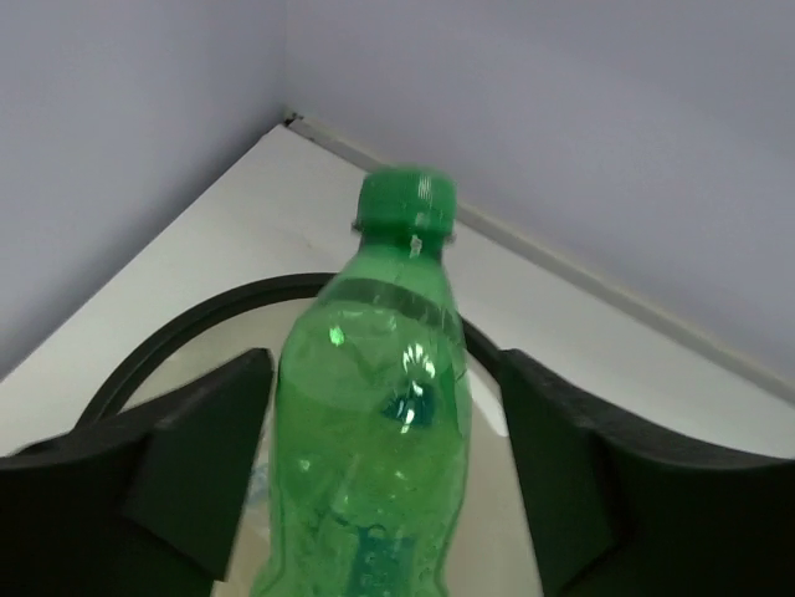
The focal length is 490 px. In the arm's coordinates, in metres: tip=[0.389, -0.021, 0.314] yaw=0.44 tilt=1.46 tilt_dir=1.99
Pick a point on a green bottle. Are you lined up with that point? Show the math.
Green bottle: at (370, 448)
Where the gripper would land, going straight down: (381, 358)
Offset right in the picture ≈ -0.004 m
Offset up in the picture ≈ -0.029 m
Picture right, in the arm's axes = (cos(yaw), sin(yaw)) = (cos(0.44), sin(0.44)) = (0.905, 0.426)
Picture up, in the arm's axes = (-sin(yaw), cos(yaw)) = (-0.426, 0.905)
Move = offset right × picture right + offset up × picture up = -0.004 × (0.905, 0.426) + (-0.029) × (-0.426, 0.905) = (0.009, -0.028) m
Target = tip + move = (0.389, -0.021) + (0.009, -0.028) = (0.398, -0.049) m
Length of the move = √(0.009² + (-0.028)²) = 0.029 m
Lined up (within 0.02 m)? 0.029 ≥ 0.02, so no
